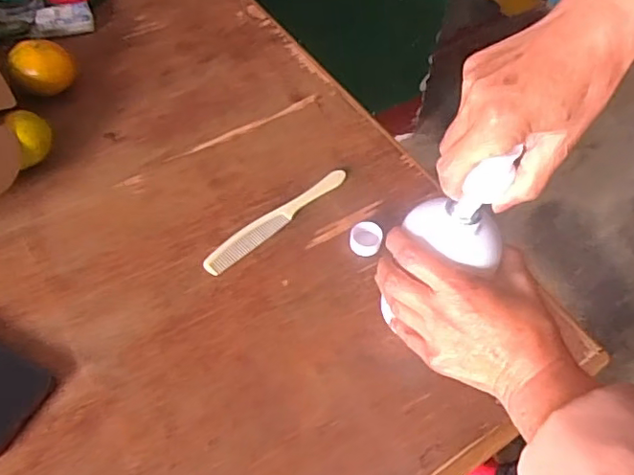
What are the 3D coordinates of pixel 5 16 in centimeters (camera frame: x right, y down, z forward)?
(-39.3, -27.8, 71.6)

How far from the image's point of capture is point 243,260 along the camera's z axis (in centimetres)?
53.7

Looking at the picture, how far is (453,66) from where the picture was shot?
1.754 m

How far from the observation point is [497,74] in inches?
12.61

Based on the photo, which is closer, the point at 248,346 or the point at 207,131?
the point at 248,346

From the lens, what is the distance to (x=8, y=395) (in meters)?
0.451

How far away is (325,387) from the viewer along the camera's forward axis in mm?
473

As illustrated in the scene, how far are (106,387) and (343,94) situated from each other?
0.417m

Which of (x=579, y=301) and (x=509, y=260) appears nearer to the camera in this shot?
(x=509, y=260)

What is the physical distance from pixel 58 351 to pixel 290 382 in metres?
0.198

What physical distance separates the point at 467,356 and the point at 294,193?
27.0 centimetres

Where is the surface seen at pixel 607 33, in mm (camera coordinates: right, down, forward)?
(156, -109, 305)

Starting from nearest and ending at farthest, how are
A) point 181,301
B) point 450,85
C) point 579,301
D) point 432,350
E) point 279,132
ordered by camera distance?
1. point 432,350
2. point 181,301
3. point 279,132
4. point 579,301
5. point 450,85

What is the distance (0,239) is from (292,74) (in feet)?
1.223

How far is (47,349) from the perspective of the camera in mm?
482

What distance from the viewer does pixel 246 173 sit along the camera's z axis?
0.598 metres

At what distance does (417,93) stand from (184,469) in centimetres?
122.7

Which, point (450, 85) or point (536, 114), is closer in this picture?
point (536, 114)

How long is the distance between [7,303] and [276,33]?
45.5 cm

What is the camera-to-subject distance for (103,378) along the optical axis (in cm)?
46.9

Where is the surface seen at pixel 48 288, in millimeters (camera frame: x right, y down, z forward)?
(-245, 47, 517)

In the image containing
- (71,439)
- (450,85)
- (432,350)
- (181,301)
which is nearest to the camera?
(432,350)

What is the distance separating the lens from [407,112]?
58.75 inches
